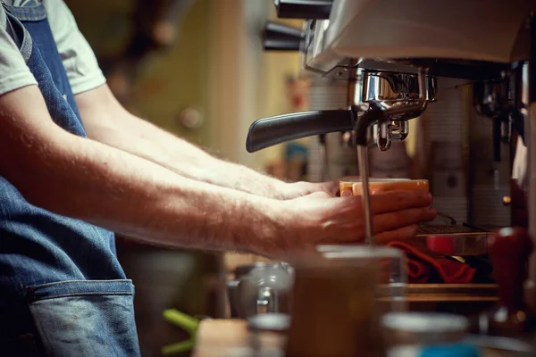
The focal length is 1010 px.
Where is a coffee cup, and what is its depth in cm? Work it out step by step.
Pixel: (383, 185)
Opposite edges: (339, 186), (429, 185)
Size in the image = sqrt((429 - 339)^2 + (186 - 185)^2) = 90 px
Physical size ≈ 10.2 cm
Depth = focal length * physical size / size in the image = 1010 * 10.2 / 90 = 114.5 cm
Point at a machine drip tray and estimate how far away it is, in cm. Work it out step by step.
Pixel: (451, 240)
Opposite edges: (414, 238), (487, 242)
Size in the image = sqrt((487 - 414)^2 + (242 - 238)^2) = 73 px
Physical size ≈ 8.3 cm
Depth = focal length * physical size / size in the image = 1010 * 8.3 / 73 = 114.8 cm
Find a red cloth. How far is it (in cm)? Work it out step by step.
Pixel: (433, 264)
Opposite edges: (388, 245), (472, 278)
Size in the image = sqrt((472 - 388)^2 + (278 - 245)^2) = 90 px
Physical size ≈ 10.0 cm
Depth = focal length * physical size / size in the image = 1010 * 10.0 / 90 = 112.2 cm
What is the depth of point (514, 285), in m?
0.954
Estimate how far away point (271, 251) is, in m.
1.066
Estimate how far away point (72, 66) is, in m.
1.575
